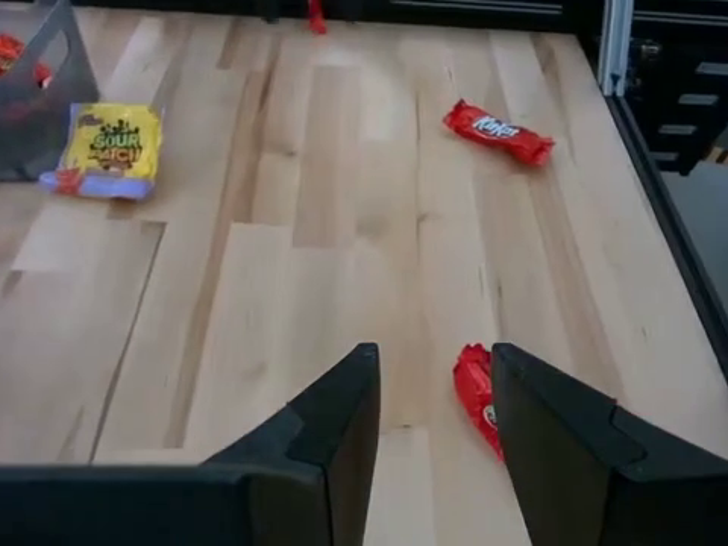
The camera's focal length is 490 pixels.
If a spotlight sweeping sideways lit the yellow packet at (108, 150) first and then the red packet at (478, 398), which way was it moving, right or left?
right

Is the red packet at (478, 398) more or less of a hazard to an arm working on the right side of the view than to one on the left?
more

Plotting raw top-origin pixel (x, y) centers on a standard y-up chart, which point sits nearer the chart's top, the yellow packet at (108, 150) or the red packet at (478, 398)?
the red packet

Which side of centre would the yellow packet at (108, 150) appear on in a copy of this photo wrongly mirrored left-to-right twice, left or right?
left

